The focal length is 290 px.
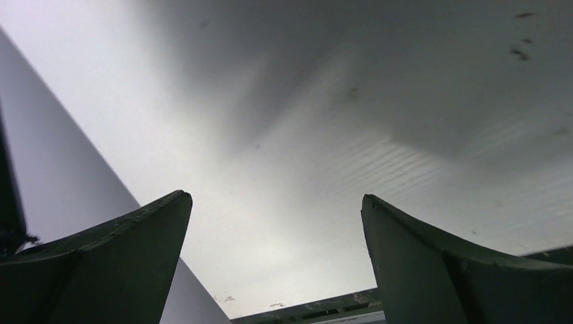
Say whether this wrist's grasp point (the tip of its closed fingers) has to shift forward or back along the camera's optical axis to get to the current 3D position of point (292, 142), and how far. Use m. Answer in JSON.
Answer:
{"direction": "forward", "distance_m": 0.066}

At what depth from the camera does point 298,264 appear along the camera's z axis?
0.27 m

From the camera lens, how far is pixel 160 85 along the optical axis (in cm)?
25.6

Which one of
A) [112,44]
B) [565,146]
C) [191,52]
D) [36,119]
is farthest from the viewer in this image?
[36,119]

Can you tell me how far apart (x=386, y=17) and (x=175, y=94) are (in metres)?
0.18

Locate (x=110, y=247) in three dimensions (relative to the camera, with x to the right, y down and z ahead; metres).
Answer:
(-0.050, 0.023, 0.083)

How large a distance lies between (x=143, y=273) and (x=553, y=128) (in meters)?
0.19

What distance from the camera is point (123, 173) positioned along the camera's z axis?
0.34m

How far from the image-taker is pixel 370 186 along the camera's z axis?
20.1 cm

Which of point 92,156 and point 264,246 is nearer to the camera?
point 264,246

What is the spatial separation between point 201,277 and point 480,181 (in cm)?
31.4

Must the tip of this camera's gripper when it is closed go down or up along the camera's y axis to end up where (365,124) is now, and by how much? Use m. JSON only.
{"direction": "up", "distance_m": 0.043}

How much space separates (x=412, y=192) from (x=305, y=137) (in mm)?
80

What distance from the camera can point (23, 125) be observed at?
0.35 metres

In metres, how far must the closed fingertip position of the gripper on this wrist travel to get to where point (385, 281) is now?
0.06

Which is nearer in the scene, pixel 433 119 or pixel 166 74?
pixel 433 119

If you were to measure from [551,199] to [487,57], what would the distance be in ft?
0.28

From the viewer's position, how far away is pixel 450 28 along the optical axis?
144 mm

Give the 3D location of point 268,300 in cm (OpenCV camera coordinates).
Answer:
(-1.7, 14.3, 31.0)

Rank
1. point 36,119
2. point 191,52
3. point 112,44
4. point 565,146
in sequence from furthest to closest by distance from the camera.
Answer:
point 36,119
point 112,44
point 191,52
point 565,146

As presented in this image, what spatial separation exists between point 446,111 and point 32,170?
42.1 centimetres

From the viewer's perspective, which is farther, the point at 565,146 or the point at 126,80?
the point at 126,80

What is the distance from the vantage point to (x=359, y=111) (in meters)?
0.18

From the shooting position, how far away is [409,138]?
0.576 feet

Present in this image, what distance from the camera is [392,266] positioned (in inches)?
4.18

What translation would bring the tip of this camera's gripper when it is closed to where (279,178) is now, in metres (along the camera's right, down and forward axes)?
(0.001, -0.007, 0.086)

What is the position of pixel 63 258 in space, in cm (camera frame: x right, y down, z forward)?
(-5.0, 2.1, 6.6)
